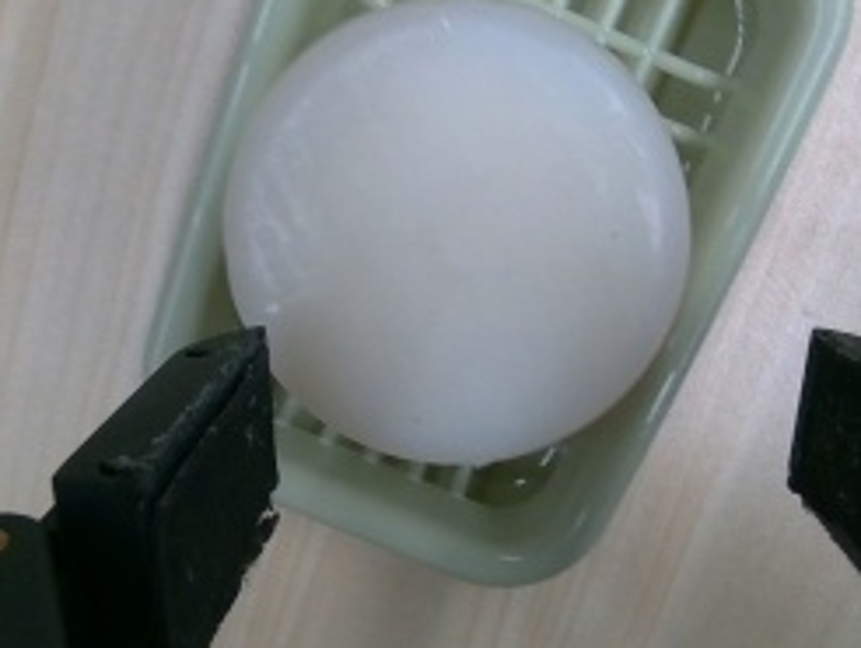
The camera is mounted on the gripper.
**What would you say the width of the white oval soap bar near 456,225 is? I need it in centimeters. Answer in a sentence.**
The width across the white oval soap bar near 456,225 works out to 6.3 cm.

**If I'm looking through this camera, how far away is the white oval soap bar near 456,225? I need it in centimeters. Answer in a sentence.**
From the viewpoint of this photo, the white oval soap bar near 456,225 is 10.4 cm away.

